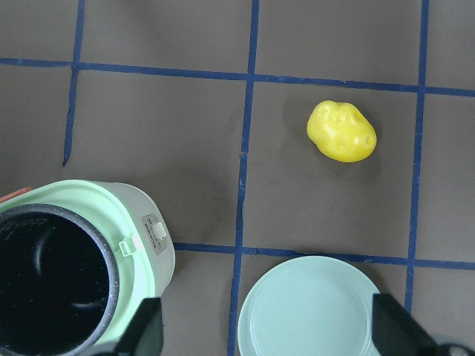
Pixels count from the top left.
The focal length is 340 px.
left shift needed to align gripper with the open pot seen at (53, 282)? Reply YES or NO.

YES

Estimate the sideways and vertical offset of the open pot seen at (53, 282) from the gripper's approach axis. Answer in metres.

left 0.238 metres, down 0.091 metres

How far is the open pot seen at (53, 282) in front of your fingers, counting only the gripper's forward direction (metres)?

0.247 metres

